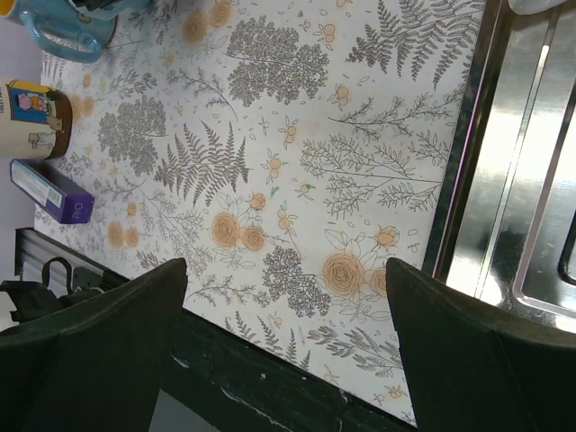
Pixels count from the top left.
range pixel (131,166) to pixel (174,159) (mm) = 88
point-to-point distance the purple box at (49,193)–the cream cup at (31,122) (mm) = 105
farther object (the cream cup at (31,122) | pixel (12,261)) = pixel (12,261)
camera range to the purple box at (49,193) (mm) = 529
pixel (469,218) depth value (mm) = 264
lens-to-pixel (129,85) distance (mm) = 478
